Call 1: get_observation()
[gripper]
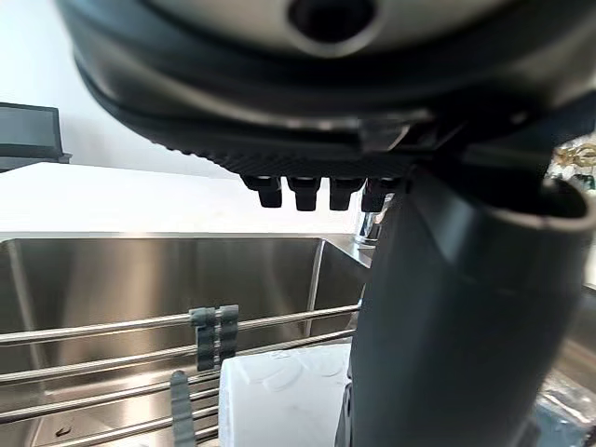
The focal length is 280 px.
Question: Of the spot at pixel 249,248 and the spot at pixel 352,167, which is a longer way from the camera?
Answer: spot at pixel 249,248

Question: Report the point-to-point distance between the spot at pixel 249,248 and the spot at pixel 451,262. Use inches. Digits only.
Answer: 16.3

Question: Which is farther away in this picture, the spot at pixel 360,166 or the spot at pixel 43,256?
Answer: spot at pixel 43,256

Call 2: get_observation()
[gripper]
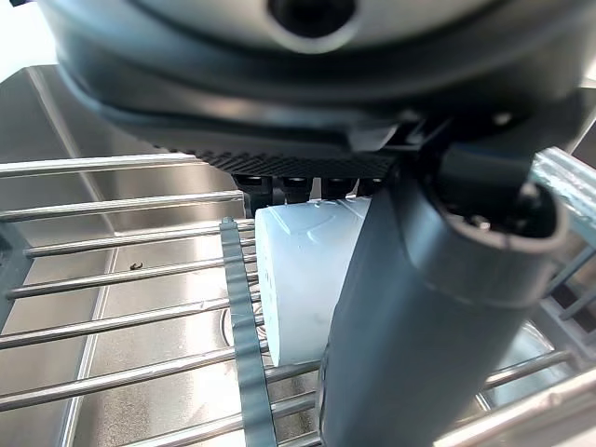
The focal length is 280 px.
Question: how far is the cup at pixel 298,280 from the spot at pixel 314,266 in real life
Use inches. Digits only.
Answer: 0.3

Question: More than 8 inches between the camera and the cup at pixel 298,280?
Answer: No

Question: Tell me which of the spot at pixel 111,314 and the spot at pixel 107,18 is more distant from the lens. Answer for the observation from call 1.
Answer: spot at pixel 111,314

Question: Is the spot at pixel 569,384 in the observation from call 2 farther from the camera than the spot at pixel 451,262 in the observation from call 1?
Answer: Yes

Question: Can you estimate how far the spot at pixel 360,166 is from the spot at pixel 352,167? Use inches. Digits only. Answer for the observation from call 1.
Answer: 0.1

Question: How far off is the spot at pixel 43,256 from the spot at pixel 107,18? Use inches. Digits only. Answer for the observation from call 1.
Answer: 16.3

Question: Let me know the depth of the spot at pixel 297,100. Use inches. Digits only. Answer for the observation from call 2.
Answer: 1.7

